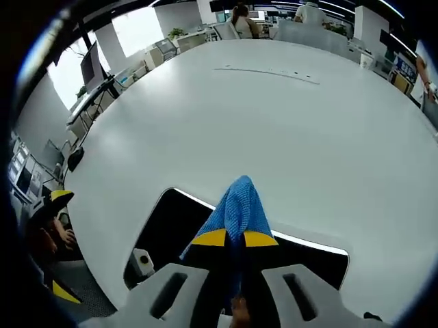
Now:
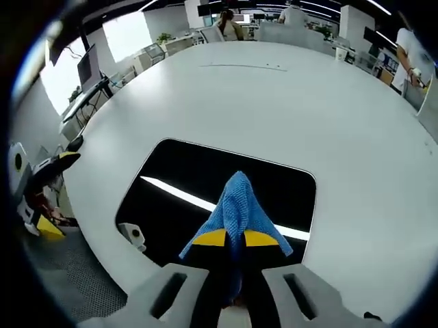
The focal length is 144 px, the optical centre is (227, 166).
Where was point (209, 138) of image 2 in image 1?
hidden
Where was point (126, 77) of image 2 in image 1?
[137, 72]
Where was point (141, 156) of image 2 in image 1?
[142, 201]
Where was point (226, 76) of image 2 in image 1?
[246, 86]
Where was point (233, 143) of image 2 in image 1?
hidden
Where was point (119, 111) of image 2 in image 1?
[120, 123]
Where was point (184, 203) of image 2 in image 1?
hidden
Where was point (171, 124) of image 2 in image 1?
[177, 158]
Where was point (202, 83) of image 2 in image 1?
[216, 94]
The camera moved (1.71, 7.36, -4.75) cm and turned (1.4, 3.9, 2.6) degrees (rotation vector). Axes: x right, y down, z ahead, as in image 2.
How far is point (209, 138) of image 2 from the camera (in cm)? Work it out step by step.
In image 1: hidden, so can't triangulate
Depth by eye ≈ 20.2 cm
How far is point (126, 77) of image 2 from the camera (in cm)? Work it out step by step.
In image 1: (137, 72)
Lens distortion: too large to triangulate
Depth by eye ≈ 279.6 cm
